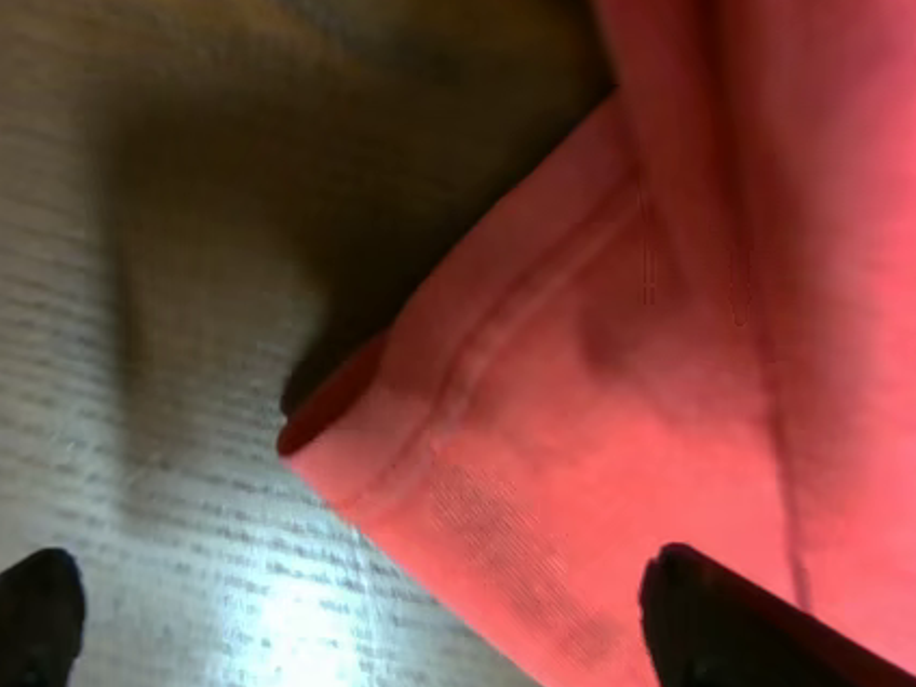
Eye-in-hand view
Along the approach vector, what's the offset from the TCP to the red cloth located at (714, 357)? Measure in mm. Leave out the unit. 39
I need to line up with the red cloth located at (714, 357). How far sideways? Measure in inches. right by 2.5
